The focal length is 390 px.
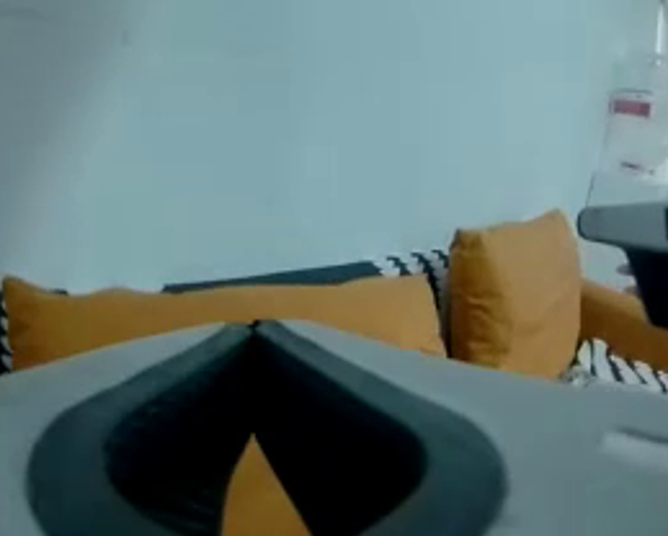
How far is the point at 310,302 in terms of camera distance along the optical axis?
0.434 m

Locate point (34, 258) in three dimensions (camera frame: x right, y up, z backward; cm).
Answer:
(-30.8, -0.9, -34.3)

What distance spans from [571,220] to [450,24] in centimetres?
109.7

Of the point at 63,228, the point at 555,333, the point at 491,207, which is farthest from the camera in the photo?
the point at 491,207

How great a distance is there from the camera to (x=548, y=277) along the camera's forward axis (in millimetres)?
769

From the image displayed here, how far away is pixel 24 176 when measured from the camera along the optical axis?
11.82 inches

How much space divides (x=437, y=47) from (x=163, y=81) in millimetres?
475

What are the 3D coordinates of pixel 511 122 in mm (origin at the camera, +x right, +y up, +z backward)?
(426, 314, -851)

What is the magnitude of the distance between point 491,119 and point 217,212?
63.0 centimetres

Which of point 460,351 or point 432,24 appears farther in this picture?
point 460,351

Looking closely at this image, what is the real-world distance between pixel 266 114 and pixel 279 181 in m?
0.093

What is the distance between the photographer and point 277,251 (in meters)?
0.547

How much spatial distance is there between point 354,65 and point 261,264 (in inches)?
12.18

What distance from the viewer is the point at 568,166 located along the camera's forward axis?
122.0cm

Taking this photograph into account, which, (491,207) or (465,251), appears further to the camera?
(491,207)

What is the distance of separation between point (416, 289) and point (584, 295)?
838 millimetres

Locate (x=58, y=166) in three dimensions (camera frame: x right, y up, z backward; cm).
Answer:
(-27.2, 8.7, -31.8)

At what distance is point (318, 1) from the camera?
41.8 centimetres

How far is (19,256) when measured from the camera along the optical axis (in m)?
0.331

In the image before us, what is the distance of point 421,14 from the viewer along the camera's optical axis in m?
0.541

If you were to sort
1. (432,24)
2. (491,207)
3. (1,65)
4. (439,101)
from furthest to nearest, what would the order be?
(491,207)
(439,101)
(432,24)
(1,65)

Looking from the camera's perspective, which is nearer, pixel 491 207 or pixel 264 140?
pixel 264 140

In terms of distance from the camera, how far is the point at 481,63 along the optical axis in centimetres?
69.2
